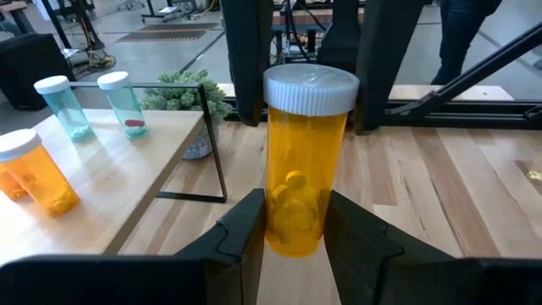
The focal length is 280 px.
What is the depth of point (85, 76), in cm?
324.3
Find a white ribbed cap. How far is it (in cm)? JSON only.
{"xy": [309, 89], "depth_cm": 7.0}
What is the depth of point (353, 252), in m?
0.075
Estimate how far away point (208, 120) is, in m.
0.317
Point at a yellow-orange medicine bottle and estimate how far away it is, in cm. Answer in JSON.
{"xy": [25, 158], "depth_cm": 17.4}
